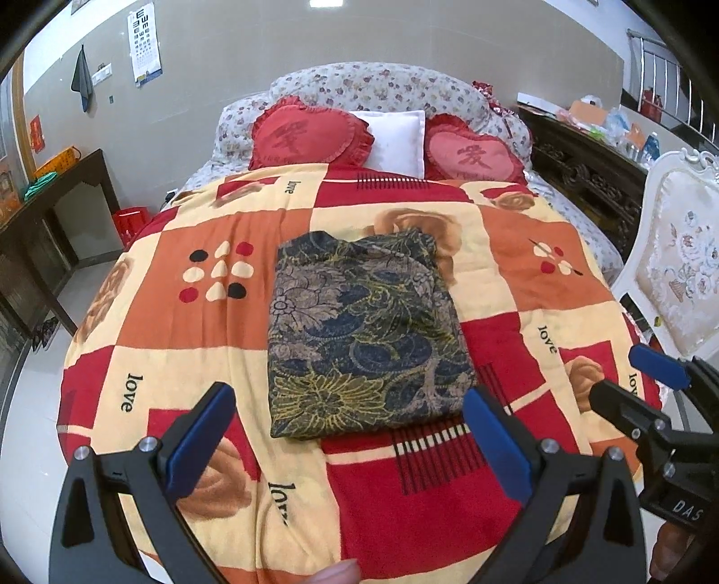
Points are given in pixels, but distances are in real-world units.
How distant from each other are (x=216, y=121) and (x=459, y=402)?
4.824ft

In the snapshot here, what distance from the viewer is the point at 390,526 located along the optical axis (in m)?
0.185

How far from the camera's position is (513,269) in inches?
16.23

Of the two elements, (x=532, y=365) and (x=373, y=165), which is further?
(x=373, y=165)

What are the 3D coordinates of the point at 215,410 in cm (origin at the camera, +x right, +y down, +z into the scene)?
(-4.9, 3.9, 8.9)

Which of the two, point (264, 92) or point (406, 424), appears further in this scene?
point (264, 92)

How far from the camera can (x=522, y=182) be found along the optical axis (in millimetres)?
796

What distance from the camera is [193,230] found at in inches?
17.37

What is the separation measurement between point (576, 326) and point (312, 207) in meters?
0.521

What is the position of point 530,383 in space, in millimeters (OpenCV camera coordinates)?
(225, 95, 278)

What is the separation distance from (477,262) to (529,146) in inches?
39.60

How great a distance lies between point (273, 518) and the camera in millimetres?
189

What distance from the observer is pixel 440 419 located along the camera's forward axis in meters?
0.252

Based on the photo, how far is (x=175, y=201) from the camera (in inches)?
22.32

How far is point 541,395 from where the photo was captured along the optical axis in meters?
0.268

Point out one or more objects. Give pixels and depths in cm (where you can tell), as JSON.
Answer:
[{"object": "dark wooden table", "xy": [53, 197]}, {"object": "white upholstered chair", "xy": [674, 260]}, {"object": "dark floral garment", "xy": [363, 336], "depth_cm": 29.8}, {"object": "white pillow", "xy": [401, 139], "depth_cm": 78.9}, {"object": "dark carved cabinet", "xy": [584, 170]}]

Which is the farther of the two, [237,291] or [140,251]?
[140,251]

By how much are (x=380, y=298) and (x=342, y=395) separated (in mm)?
126
